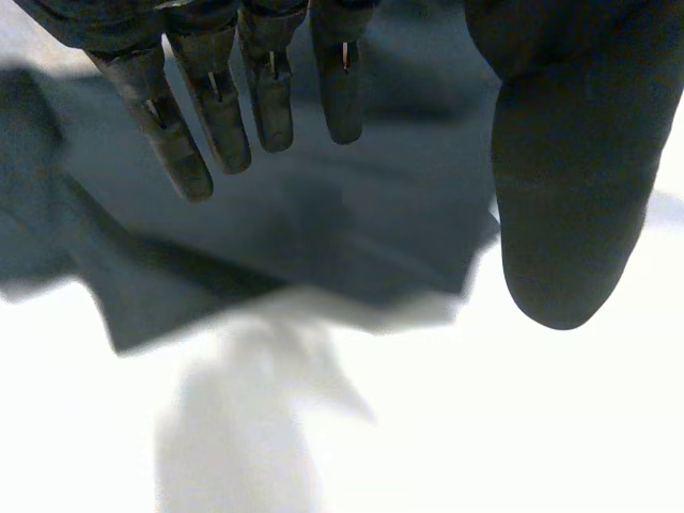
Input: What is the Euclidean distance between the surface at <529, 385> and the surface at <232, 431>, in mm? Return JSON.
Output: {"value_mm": 257}
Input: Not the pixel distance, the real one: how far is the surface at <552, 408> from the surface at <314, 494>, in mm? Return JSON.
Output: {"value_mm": 209}
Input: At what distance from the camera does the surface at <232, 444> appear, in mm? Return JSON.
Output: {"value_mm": 348}
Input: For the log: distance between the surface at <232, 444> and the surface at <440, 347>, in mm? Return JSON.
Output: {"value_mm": 197}
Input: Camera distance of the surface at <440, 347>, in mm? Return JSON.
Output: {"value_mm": 378}
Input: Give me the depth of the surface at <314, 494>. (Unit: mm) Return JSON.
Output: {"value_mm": 330}
